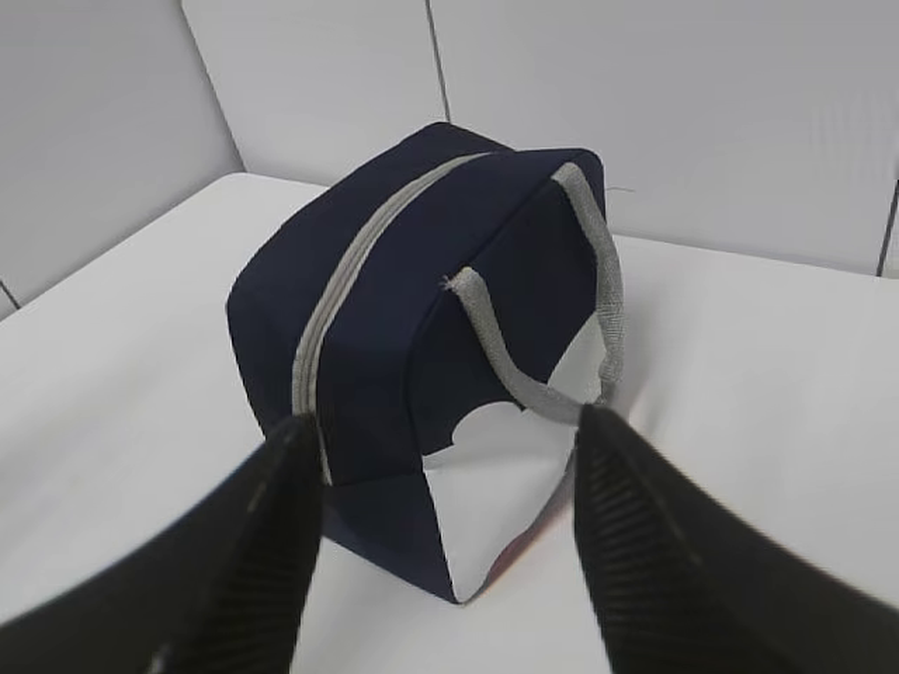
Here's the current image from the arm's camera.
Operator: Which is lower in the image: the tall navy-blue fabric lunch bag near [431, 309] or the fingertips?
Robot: In the image, the fingertips appear lower than the tall navy-blue fabric lunch bag near [431, 309].
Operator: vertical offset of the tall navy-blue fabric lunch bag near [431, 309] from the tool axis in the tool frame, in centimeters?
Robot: The gripper's vertical error to the tall navy-blue fabric lunch bag near [431, 309], expressed in its own frame, is 5.7 centimeters down.
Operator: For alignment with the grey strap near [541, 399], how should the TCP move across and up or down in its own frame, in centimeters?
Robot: The sideways and vertical offset from the gripper's axis to the grey strap near [541, 399] is 5.2 centimeters to the right and 11.4 centimeters down.
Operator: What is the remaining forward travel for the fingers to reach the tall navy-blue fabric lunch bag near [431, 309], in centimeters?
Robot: 18.9 centimeters from the fingertips.
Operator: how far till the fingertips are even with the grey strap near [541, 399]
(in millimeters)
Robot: Around 201 millimeters to go.
